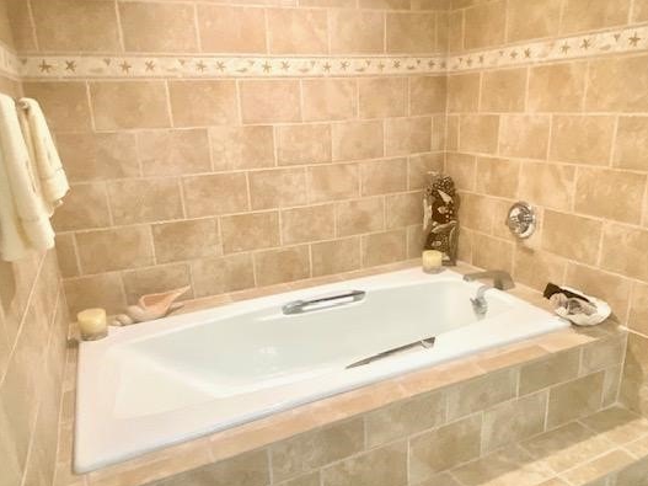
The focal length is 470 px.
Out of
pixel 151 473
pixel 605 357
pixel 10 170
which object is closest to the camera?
pixel 10 170

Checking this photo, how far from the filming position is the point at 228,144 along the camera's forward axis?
203 centimetres

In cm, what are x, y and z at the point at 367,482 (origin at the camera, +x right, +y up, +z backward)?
(12, -69, -135)

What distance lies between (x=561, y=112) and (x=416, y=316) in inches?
41.8

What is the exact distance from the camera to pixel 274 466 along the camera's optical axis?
1.21 metres

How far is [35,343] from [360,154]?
62.1 inches

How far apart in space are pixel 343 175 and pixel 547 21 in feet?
3.39

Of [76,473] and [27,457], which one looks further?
[76,473]

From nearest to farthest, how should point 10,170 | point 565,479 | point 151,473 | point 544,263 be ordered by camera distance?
1. point 10,170
2. point 151,473
3. point 565,479
4. point 544,263

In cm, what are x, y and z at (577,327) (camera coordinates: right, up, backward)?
(93, -31, -171)

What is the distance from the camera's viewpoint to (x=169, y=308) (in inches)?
78.6

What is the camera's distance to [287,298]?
2.09m

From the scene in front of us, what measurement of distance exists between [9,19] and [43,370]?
123 cm

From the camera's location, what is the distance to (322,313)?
6.83 ft

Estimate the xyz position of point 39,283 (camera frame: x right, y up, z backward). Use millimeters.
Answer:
(-822, -118, -1383)

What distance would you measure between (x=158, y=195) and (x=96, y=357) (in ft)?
2.25

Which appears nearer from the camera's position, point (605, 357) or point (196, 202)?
point (605, 357)

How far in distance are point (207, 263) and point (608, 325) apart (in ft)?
5.37

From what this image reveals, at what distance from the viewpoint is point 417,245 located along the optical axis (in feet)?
8.41

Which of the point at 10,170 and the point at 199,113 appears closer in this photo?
the point at 10,170

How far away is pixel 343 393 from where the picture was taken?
4.49 feet

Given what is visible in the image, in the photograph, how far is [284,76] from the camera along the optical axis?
80.8 inches

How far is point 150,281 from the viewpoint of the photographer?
206 cm
